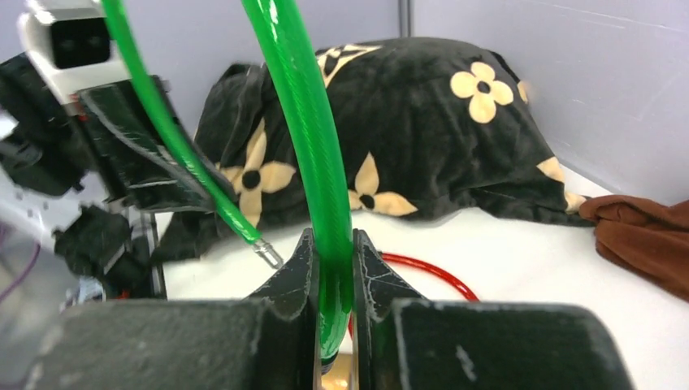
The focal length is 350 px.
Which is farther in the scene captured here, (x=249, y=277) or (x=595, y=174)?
(x=595, y=174)

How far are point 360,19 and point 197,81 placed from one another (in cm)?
40.9

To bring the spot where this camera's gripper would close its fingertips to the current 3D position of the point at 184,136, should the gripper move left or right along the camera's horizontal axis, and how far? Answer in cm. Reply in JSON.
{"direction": "left", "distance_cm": 11.9}

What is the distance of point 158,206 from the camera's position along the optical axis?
0.28 metres

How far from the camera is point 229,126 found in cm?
57.1

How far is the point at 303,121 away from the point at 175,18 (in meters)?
0.72

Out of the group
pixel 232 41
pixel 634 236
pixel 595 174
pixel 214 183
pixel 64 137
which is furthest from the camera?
pixel 232 41

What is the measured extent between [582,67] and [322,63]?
423mm

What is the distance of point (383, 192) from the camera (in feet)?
1.89

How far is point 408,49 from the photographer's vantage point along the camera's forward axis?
0.57m

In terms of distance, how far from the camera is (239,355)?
3.1cm

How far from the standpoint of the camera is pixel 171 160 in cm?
25.3

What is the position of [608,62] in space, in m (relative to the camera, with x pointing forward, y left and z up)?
(0.525, -0.401, 0.201)

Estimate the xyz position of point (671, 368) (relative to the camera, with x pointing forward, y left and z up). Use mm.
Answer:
(380, -357, -187)

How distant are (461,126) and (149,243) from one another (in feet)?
1.87

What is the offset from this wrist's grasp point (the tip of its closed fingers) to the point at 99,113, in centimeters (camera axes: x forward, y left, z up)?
(9.7, 17.0, 7.5)

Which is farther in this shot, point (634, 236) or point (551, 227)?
point (551, 227)

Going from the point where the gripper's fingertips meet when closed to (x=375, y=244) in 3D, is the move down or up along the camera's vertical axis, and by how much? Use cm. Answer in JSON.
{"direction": "down", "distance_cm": 6.1}

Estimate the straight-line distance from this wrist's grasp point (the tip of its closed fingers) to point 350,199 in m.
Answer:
0.45

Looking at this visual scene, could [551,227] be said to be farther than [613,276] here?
Yes

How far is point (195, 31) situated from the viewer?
0.70 meters

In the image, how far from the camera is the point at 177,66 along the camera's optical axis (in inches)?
28.17

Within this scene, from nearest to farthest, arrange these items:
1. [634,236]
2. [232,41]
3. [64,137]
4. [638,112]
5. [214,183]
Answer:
1. [214,183]
2. [64,137]
3. [634,236]
4. [638,112]
5. [232,41]

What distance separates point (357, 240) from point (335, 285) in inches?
1.55

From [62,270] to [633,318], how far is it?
0.88m

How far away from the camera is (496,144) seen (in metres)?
0.52

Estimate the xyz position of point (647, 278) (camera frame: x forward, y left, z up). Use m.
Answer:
(0.452, -0.396, -0.107)
